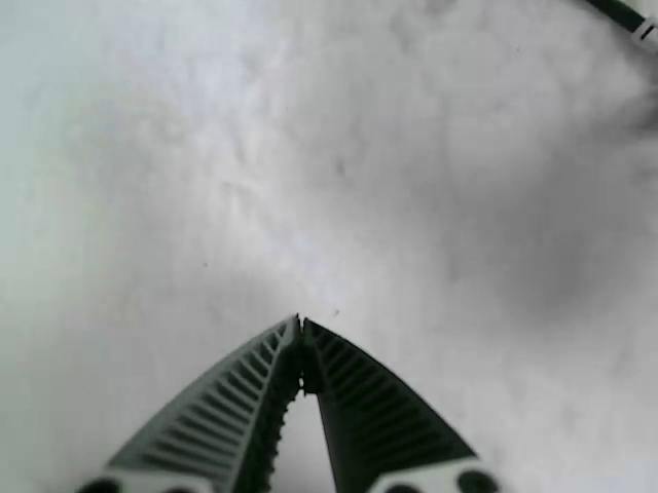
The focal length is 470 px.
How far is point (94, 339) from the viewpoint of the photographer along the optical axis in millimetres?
156

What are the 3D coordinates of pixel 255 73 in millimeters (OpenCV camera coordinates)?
(-21, -54, 150)

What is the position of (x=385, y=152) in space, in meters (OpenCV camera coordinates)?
(0.020, -0.027, 0.143)

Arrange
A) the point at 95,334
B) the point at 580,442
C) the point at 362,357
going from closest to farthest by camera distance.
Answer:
the point at 362,357, the point at 580,442, the point at 95,334

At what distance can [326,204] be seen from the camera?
0.146 metres

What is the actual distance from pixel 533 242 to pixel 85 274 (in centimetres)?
14.3

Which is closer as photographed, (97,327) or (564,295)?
(564,295)

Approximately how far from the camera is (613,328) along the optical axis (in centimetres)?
13.3

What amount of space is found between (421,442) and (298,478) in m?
0.073

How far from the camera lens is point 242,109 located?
0.494 ft

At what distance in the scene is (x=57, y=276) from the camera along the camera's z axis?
15.9 centimetres

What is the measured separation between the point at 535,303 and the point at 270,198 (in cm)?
8.5

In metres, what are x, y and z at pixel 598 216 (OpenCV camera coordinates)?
(0.079, -0.007, 0.134)

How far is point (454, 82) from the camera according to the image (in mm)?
140

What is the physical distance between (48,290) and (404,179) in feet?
0.408

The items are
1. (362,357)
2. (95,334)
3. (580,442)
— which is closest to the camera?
(362,357)

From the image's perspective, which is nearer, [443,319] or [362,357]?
[362,357]

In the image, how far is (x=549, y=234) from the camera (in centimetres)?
13.6

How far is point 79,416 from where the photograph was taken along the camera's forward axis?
0.157 metres

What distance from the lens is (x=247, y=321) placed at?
149 mm

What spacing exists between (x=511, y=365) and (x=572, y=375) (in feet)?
0.055

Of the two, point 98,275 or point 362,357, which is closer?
point 362,357

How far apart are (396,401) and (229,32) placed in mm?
123
